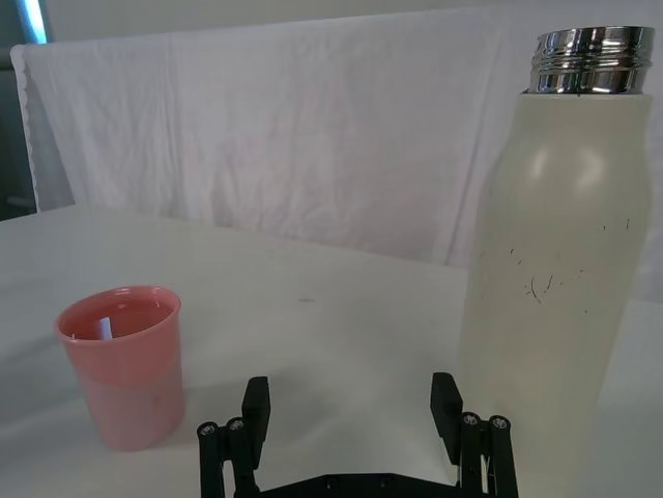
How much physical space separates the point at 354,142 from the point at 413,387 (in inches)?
15.24

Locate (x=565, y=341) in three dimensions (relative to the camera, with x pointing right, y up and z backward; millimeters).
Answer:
(97, -36, -170)

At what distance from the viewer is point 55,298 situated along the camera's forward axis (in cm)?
43.1

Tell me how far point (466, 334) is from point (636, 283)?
1.309 feet

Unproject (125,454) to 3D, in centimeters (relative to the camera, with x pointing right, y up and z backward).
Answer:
(-12.4, -11.9, -24.0)

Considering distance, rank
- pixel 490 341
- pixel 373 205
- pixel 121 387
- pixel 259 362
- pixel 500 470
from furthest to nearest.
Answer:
pixel 373 205 → pixel 259 362 → pixel 121 387 → pixel 490 341 → pixel 500 470

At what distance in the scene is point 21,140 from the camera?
100.4cm

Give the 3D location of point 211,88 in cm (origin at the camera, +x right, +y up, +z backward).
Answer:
(-20.3, 27.5, -67.0)

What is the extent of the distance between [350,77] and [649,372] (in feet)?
1.55

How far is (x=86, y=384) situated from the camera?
22.1 cm

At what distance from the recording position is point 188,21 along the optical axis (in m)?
0.92

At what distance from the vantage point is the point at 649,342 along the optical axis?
0.35 m

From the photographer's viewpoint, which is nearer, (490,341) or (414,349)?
(490,341)

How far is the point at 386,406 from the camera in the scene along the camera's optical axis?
11.09 inches

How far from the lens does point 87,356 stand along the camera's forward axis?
0.21 metres

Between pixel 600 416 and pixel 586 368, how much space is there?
0.13 m

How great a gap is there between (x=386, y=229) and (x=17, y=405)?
46.1 centimetres

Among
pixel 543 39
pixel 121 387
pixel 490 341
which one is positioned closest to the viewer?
pixel 543 39

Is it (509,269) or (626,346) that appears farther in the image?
(626,346)

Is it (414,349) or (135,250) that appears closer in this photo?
(414,349)

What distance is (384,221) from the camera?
60.1 cm

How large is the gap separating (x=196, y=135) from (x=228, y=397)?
1.810 ft

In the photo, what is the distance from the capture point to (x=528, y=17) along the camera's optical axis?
452 millimetres
